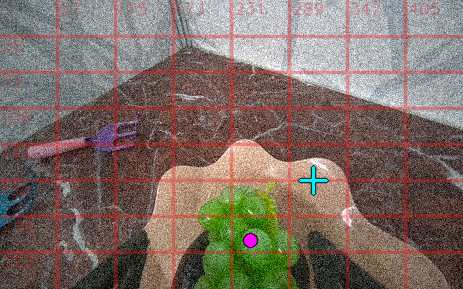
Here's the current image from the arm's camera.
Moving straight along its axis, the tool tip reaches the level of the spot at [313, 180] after 81 mm.
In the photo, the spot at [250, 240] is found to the right of the gripper.
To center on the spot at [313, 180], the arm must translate right.
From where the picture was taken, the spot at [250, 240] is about 94 mm away.
